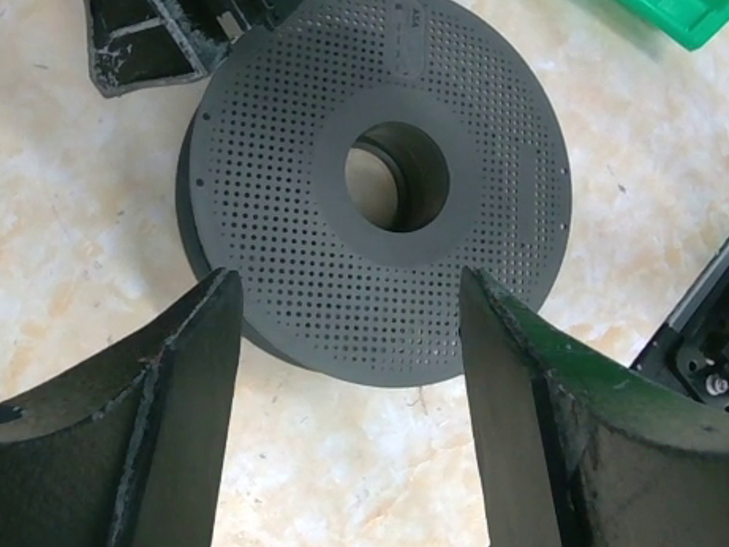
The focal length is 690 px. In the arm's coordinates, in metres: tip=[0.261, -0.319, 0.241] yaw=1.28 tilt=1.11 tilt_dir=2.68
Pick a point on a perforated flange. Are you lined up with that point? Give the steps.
Perforated flange: at (383, 73)
Where the gripper would land if it went straight down: (211, 318)
Error right in the image ≈ 0.070 m
Error up in the image ≈ 0.117 m
Image right, in the arm's axes = (cos(yaw), sin(yaw)) = (cos(1.28), sin(1.28)) = (0.287, 0.958)
Image up, in the arm's axes = (-sin(yaw), cos(yaw)) = (-0.958, 0.287)
Move = error right × image right + error up × image up = 0.070 × (0.287, 0.958) + 0.117 × (-0.958, 0.287) = (-0.092, 0.101) m
Target = tip + move = (0.261, -0.319) + (-0.092, 0.101) = (0.169, -0.218) m
Length of the move = √((-0.092)² + 0.101²) = 0.137 m
Lined up (within 0.02 m)? 0.137 ≥ 0.02, so no
